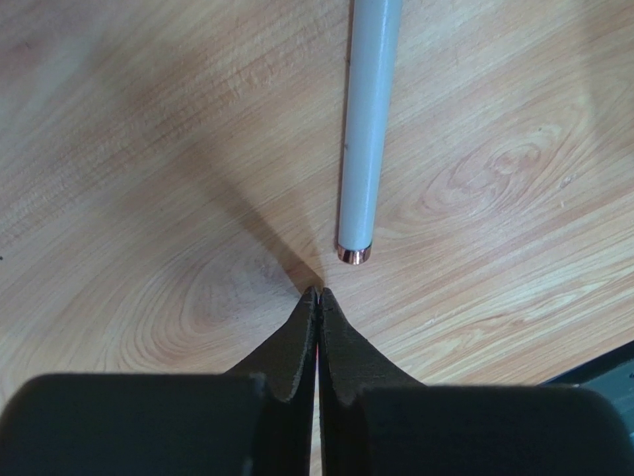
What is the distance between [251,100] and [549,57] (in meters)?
0.08

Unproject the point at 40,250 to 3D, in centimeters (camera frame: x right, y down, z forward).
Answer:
(-7.5, 0.4, 11.6)

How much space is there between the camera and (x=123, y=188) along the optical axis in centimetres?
11.0

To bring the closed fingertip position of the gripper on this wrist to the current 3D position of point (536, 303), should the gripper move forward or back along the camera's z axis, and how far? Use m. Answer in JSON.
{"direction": "forward", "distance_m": 0.038}

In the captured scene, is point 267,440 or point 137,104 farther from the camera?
point 137,104

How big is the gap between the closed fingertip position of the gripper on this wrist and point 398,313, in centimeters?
4.0

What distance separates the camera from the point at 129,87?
0.10m

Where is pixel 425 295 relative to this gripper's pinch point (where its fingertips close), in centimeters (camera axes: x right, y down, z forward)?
(4.2, 0.2, 1.7)

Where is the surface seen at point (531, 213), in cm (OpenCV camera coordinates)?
(7.5, -0.9, 15.0)

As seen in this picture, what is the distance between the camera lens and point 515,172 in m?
0.14

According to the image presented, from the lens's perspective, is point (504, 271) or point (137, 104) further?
point (504, 271)

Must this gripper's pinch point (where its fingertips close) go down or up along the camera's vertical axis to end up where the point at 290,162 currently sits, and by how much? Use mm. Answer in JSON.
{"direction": "up", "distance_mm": 41}

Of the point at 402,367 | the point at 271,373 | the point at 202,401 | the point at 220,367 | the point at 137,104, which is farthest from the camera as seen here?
the point at 402,367

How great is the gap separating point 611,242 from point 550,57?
96mm

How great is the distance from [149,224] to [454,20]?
94 millimetres

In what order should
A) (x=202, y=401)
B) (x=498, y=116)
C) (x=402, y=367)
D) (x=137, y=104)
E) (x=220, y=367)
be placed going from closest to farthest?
(x=202, y=401) → (x=137, y=104) → (x=498, y=116) → (x=220, y=367) → (x=402, y=367)

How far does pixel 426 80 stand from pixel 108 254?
9.9cm

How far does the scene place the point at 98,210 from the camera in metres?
0.11

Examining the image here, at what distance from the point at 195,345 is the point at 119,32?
0.10m

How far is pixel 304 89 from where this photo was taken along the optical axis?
0.342ft

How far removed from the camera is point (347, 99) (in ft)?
0.35

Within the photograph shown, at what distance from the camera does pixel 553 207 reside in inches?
5.92

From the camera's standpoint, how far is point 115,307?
13.6 centimetres

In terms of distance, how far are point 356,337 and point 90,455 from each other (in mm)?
74

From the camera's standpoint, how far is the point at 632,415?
0.970ft

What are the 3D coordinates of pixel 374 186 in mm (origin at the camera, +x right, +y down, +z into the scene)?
(16, -15, 123)
